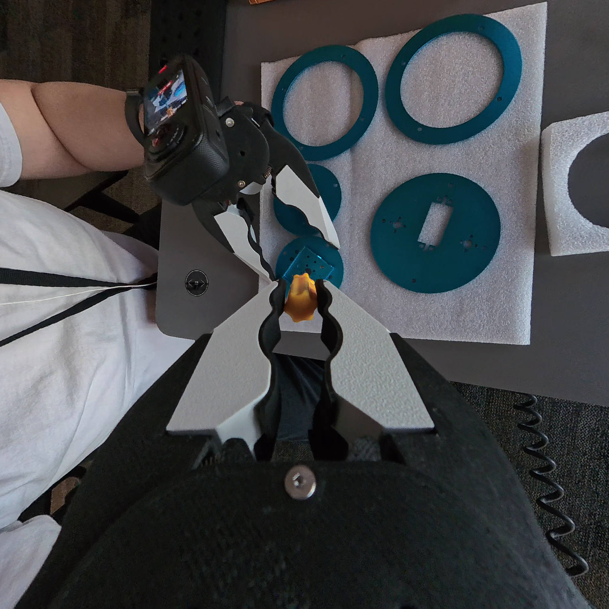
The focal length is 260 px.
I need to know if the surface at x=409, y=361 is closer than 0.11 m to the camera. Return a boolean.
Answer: true
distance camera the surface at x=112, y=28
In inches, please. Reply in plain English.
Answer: The surface at x=112, y=28 is at a depth of 48.9 in.
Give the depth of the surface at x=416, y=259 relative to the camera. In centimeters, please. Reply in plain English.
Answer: Along the camera's viewing axis, the surface at x=416, y=259 is 26.5 cm out.
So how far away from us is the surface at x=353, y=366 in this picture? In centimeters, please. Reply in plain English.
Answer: The distance between the lens and the surface at x=353, y=366 is 8.1 cm.
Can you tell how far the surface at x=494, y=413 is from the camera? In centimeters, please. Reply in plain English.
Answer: The surface at x=494, y=413 lies at roughly 86.8 cm from the camera.
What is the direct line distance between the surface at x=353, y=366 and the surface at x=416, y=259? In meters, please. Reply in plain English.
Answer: A straight line from the surface at x=353, y=366 to the surface at x=416, y=259 would be 0.220 m long.
